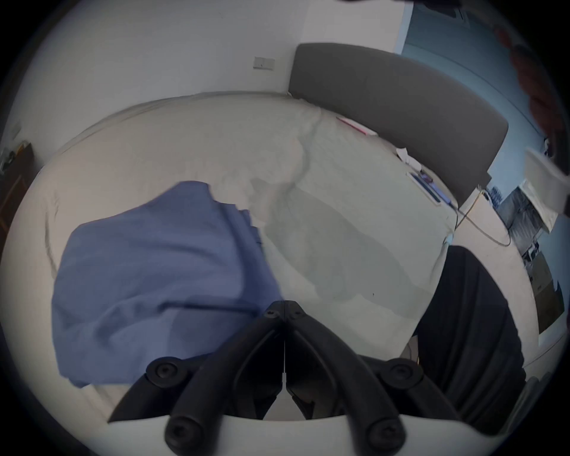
Seen from the camera, point (365, 220) lies at a depth of 0.256 meters.
Seen from the camera, point (161, 121) lies at a depth of 0.416 meters.
Seen from the camera, point (424, 152) lies at a depth of 0.566 meters.
Seen from the camera, point (143, 221) lies at a depth of 0.156 meters.
Seen from the camera, point (206, 139) lies at a depth of 0.337 meters.
Seen from the camera, point (229, 92) lies at a depth of 0.863 meters.
As far as I can tell, point (332, 116) is 0.753 meters from the camera.
